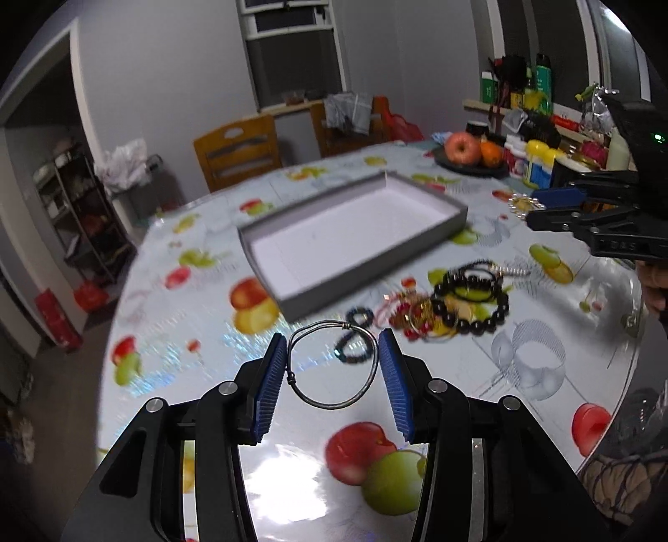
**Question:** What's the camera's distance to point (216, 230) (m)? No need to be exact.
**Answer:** 0.46 metres

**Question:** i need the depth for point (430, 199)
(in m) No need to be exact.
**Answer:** 0.39 metres

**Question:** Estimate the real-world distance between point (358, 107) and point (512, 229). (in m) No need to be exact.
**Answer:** 1.11 metres

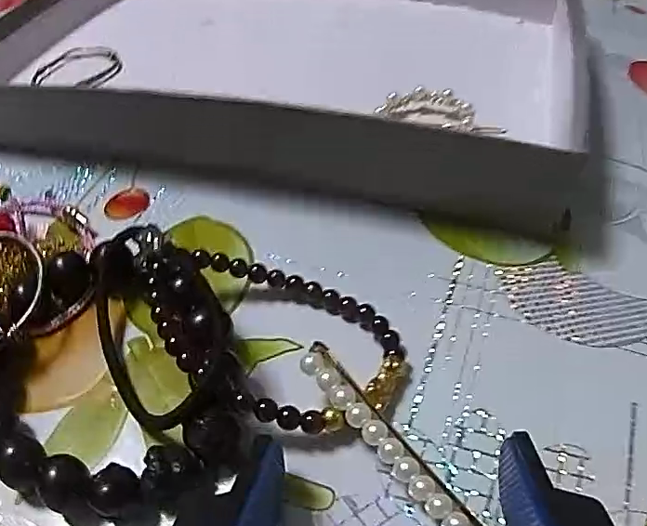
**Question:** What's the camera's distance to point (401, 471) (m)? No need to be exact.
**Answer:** 0.13 metres

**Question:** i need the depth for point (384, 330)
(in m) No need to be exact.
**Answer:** 0.15 metres

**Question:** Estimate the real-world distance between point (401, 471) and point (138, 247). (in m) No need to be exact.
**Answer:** 0.10 metres

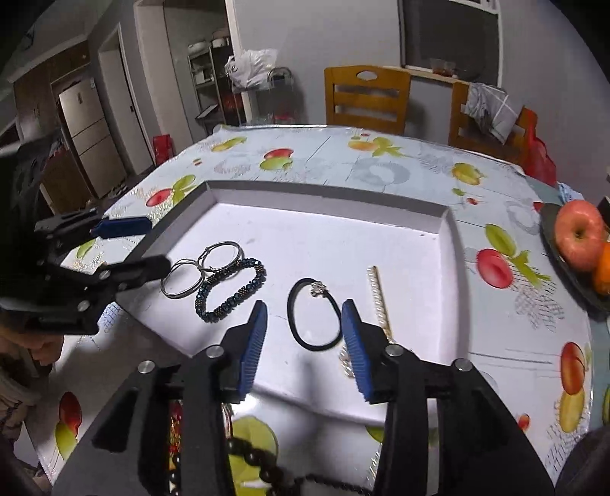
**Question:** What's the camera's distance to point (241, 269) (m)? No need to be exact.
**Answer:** 0.21 metres

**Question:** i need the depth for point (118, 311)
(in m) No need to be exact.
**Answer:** 0.19 metres

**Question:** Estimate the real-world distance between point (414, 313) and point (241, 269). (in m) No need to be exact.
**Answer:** 0.16 metres

